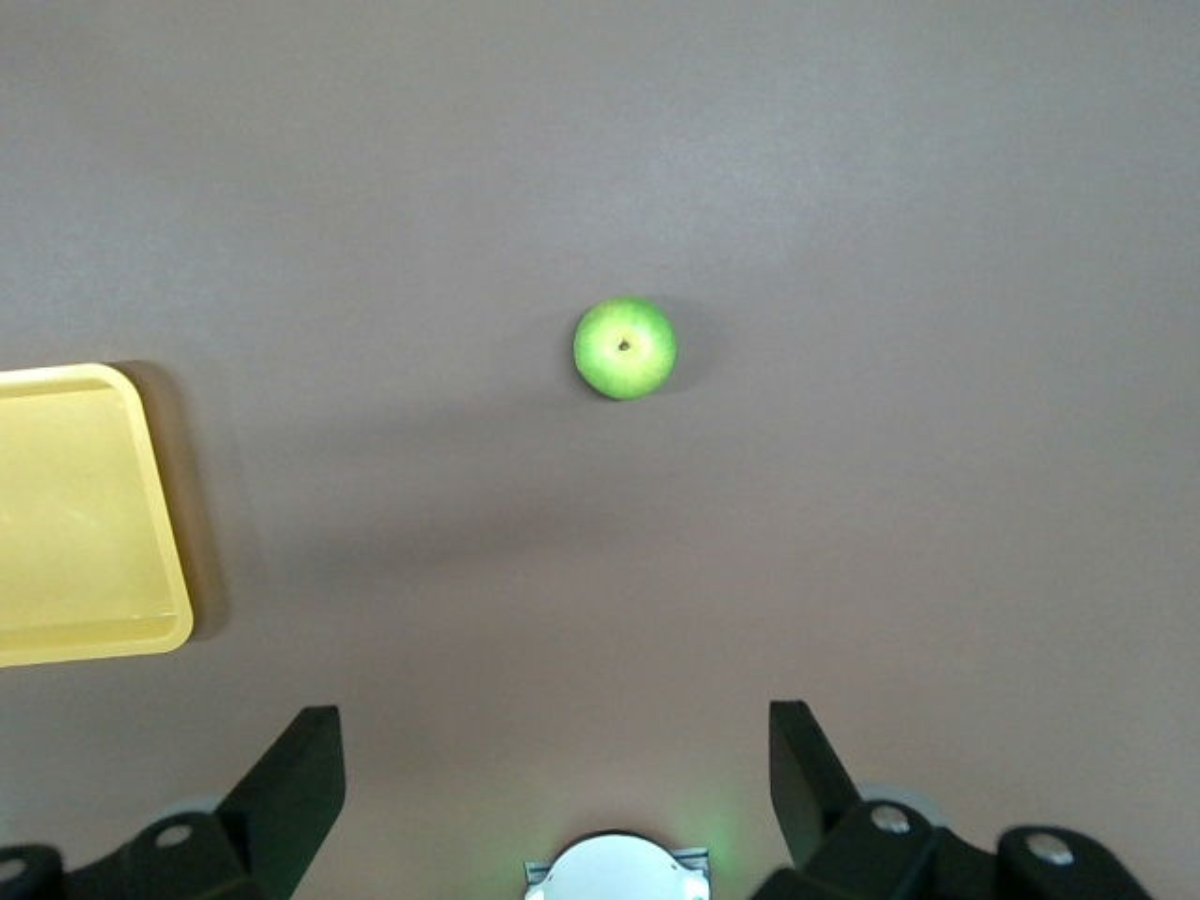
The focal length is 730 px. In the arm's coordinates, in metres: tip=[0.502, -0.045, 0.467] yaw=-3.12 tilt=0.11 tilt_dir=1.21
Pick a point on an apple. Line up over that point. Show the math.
Apple: at (623, 349)
Where the gripper would land: (609, 403)
Offset right in the image ≈ 0.013 m
Offset up in the image ≈ 0.051 m
Image right, in the arm's axes = (cos(yaw), sin(yaw)) = (cos(-3.12), sin(-3.12)) = (-1.000, -0.022)
Image up, in the arm's axes = (-sin(yaw), cos(yaw)) = (0.022, -1.000)
Move = offset right * image right + offset up * image up = 0.013 * (-1.000, -0.022) + 0.051 * (0.022, -1.000) = (-0.012, -0.051) m
Target = tip + move = (0.502, -0.045) + (-0.012, -0.051) = (0.490, -0.096) m
Distance to move = sqrt((-0.012)^2 + (-0.051)^2) = 0.052 m
Lined up before moving (within 0.02 m)? 0.052 >= 0.02, so no
